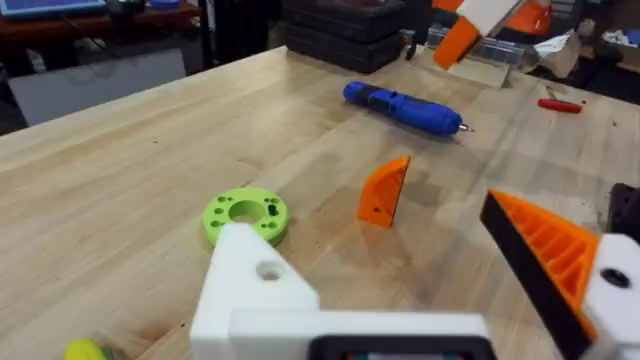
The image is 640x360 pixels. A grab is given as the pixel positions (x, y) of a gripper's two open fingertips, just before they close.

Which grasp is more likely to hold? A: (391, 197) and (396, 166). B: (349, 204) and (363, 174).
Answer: A

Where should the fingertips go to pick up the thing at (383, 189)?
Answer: [[366, 164], [405, 197]]

